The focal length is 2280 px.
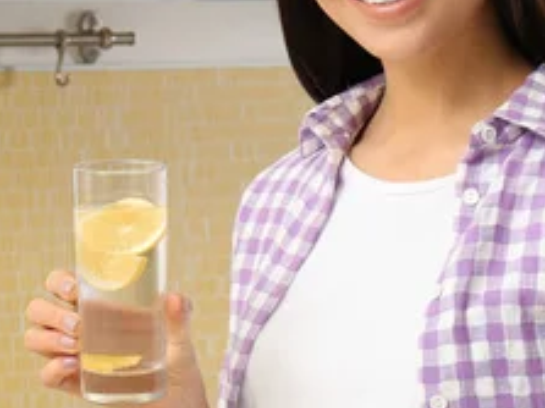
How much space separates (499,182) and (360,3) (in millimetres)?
157

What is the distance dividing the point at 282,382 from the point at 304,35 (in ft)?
0.93

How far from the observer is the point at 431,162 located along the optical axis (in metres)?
1.66

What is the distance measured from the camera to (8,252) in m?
3.01

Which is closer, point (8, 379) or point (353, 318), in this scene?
point (353, 318)

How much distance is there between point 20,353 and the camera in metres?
3.03

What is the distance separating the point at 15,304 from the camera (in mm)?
3032

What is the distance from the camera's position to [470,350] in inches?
60.3

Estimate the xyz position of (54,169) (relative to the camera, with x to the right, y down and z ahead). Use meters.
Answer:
(-0.29, -0.05, 3.05)

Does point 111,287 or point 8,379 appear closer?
point 111,287

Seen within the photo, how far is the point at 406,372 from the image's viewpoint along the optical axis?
5.21 ft

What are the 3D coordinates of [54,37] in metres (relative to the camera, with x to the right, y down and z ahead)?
(-0.28, -0.22, 2.97)

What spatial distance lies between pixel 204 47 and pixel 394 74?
1512 mm

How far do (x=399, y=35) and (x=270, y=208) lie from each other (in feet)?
0.79

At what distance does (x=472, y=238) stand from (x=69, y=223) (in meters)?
1.55

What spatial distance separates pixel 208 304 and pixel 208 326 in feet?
0.10

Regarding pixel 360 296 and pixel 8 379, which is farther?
pixel 8 379

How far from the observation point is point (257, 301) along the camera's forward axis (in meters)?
1.71

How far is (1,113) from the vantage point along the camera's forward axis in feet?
9.79

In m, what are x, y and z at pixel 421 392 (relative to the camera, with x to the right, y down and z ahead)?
(0.10, 0.13, 1.56)

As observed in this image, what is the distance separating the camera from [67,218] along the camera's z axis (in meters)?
3.06
